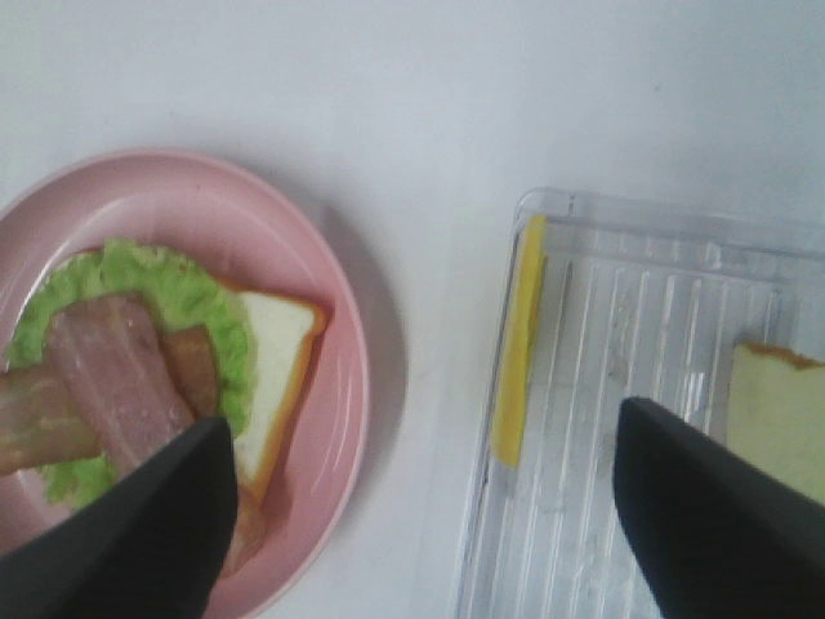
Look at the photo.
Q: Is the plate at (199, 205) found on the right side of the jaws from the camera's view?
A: no
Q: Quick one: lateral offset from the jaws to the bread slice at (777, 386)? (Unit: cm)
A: Roughly 13.7cm right for the bread slice at (777, 386).
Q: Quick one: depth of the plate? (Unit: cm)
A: 30.2cm or so.
